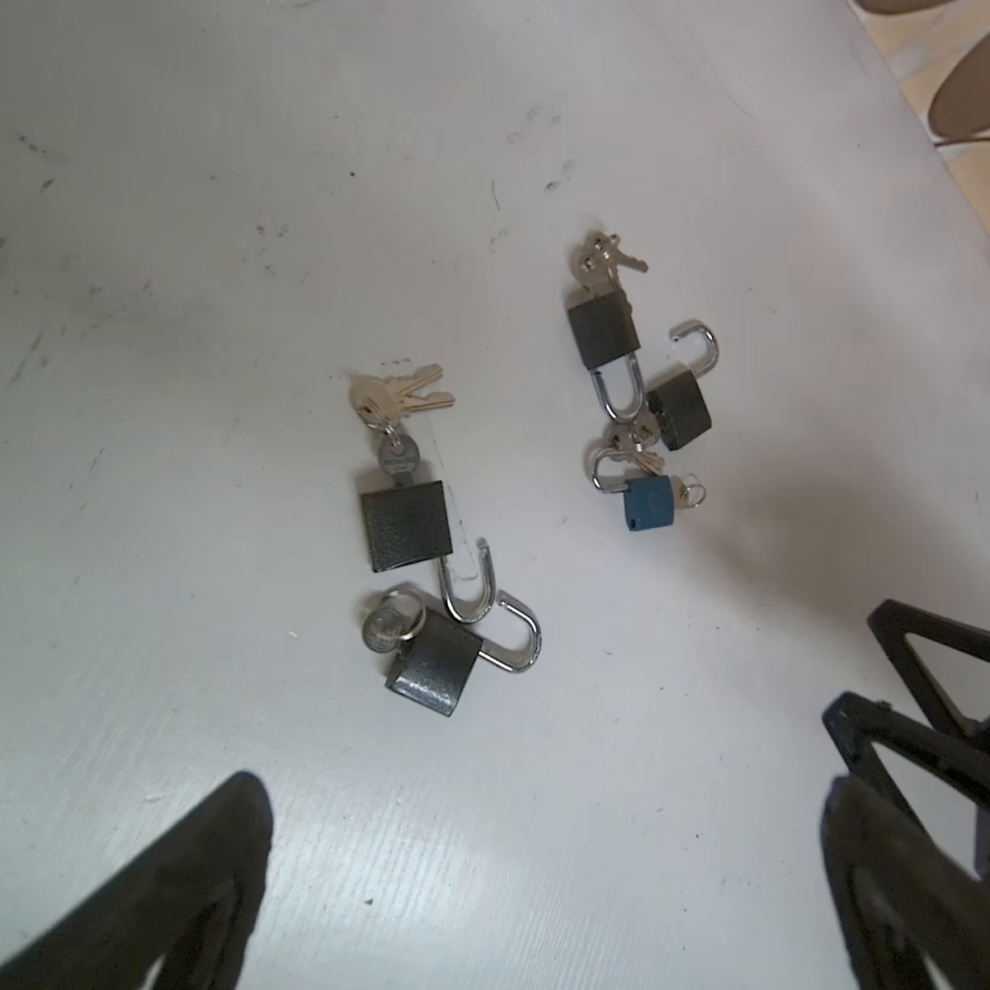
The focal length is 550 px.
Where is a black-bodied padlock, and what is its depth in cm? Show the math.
Location: (403, 513)
Edge pixels: (362, 505), (443, 491)
Size in the image = √((443 − 362)² + (505 − 491)²) = 82 px
Physical size ≈ 3.1 cm
Depth = focal length × physical size ÷ size in the image = 550 × 3.1 ÷ 82 = 20.8 cm
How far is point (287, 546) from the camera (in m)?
0.200
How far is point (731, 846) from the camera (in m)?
0.323
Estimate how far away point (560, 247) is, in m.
0.263
